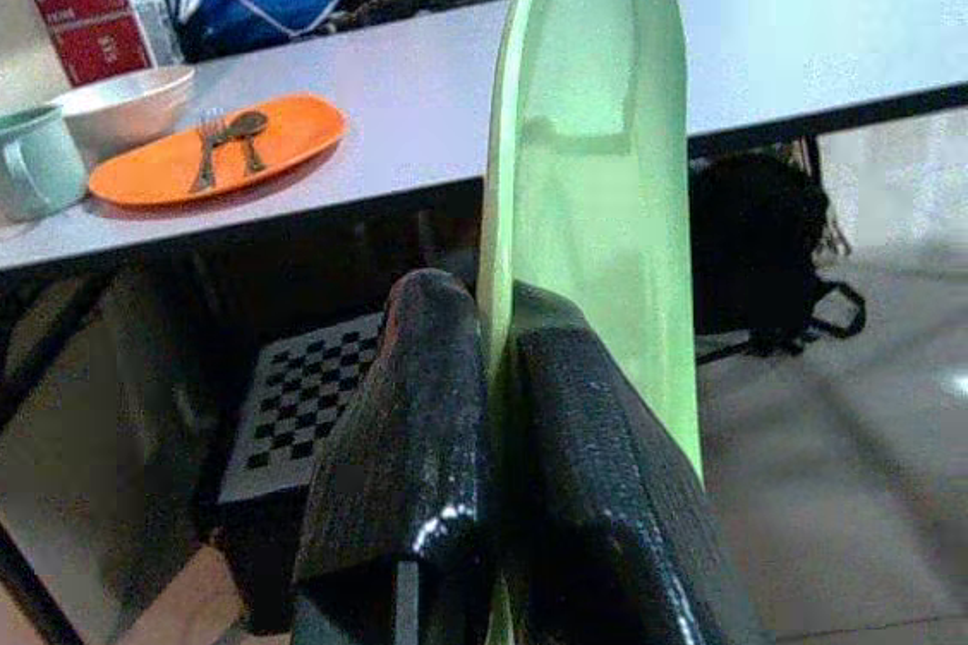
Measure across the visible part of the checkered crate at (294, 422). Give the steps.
True size ≈ 41.0 cm
Opposite edges: (240, 593), (325, 328)
Size in pixels = √((325 − 240)² + (593 − 328)²) = 278 px
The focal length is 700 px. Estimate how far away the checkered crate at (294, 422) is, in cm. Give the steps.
Depth = focal length × true size ÷ size in pixels = 700 × 41.0 ÷ 278 = 103.2 cm
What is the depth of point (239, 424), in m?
1.01
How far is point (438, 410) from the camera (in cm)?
6.4
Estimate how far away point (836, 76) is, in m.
0.49
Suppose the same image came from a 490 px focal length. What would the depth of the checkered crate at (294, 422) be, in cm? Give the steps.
Depth = focal length × true size ÷ size in pixels = 490 × 41.0 ÷ 278 = 72.3 cm
